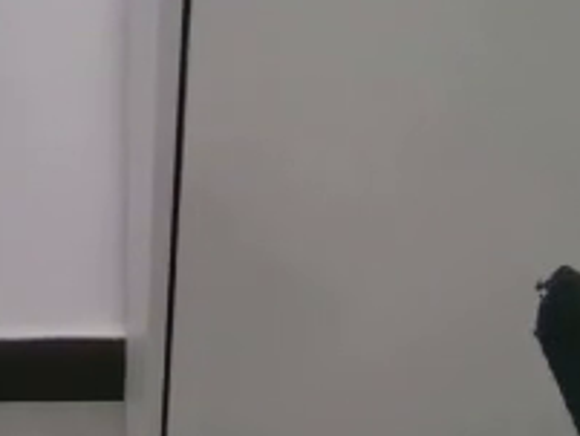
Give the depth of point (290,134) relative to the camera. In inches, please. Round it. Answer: 15 in or so.
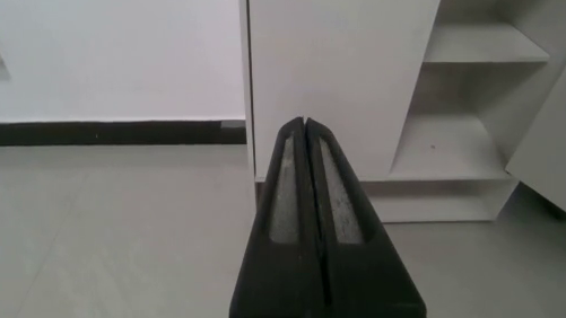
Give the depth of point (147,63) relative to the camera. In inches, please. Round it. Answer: 28 in or so.
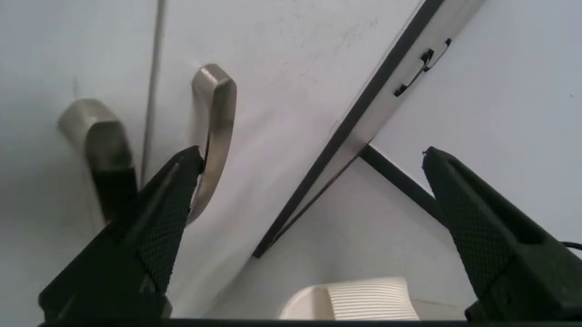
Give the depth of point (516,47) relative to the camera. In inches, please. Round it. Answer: 35 in or so.
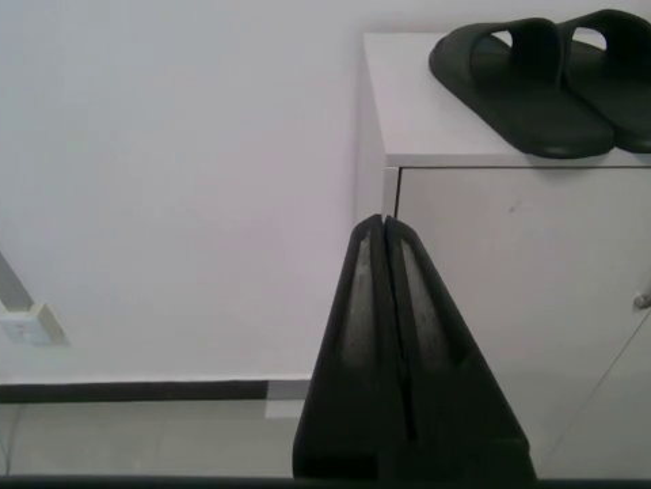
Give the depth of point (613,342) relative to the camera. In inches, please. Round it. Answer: 15 in or so.
